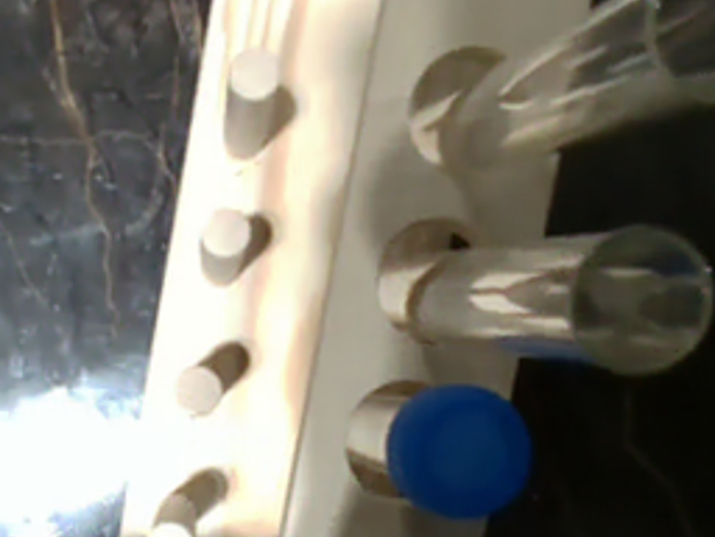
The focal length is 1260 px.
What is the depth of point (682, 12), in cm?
13.9
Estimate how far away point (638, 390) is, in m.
0.30
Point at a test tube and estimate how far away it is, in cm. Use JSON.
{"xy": [596, 300], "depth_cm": 14.4}
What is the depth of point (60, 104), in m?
0.30
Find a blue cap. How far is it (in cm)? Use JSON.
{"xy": [459, 440], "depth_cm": 19.3}
